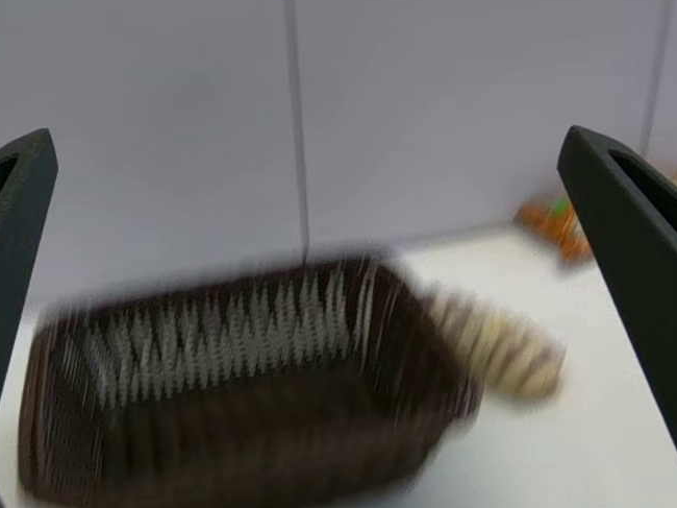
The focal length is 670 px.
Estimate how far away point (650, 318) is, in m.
0.096
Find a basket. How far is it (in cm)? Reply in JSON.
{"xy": [253, 395], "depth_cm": 57.5}
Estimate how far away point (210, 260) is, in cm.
73.4
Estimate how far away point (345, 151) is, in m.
0.707
